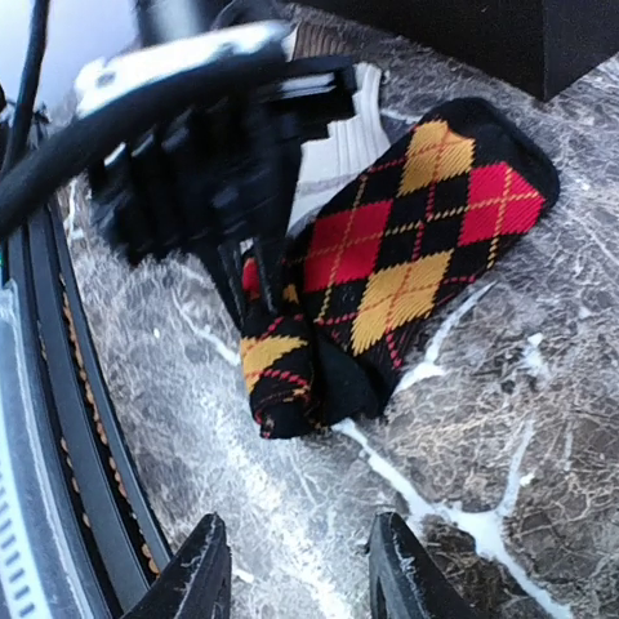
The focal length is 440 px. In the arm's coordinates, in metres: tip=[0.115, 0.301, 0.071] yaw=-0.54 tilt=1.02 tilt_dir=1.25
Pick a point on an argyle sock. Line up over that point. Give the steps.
Argyle sock: pixel (427, 219)
Going straight down, the gripper lands at: (363, 536)
Offset right in the picture ≈ 0.042 m
Offset up in the picture ≈ 0.125 m
Picture right, in the arm's axes = (cos(yaw), sin(yaw)) = (cos(-0.54), sin(-0.54)) = (0.858, -0.514)
Picture up, in the arm's axes = (-sin(yaw), cos(yaw)) = (0.514, 0.858)
Move = offset right * picture right + offset up * picture up = 0.042 * (0.858, -0.514) + 0.125 * (0.514, 0.858) = (0.100, 0.086) m
New position = tip + move = (0.115, 0.301) + (0.100, 0.086) = (0.215, 0.387) m
Length of the move = sqrt(0.100^2 + 0.086^2) = 0.132 m
Lined up before moving (within 0.02 m)? 0.132 >= 0.02, so no
